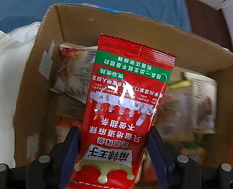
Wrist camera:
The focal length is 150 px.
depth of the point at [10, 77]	8.4 in
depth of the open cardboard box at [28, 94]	6.3 in
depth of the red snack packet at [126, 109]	4.1 in
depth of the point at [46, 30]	6.6 in
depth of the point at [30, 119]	6.7 in
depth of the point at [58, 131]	8.9 in
